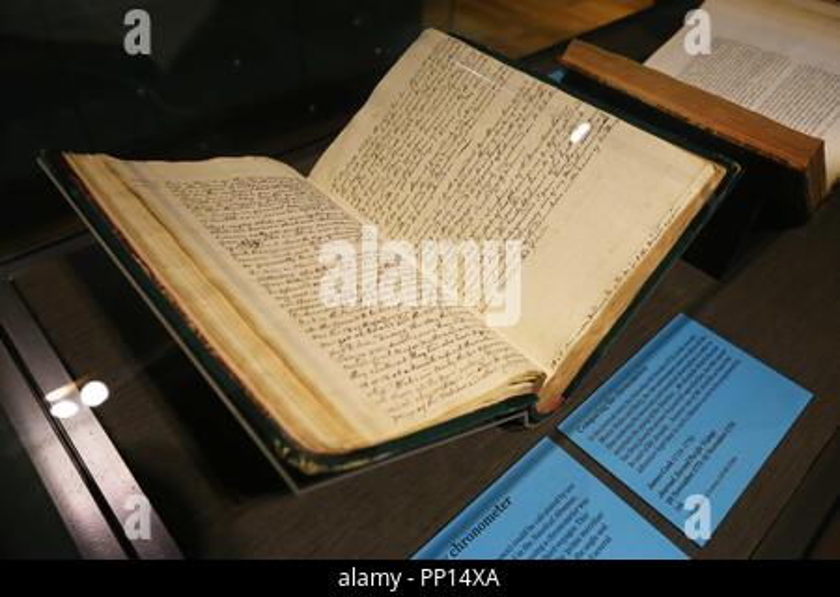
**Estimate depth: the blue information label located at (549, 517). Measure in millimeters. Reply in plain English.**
The depth of the blue information label located at (549, 517) is 510 millimetres.

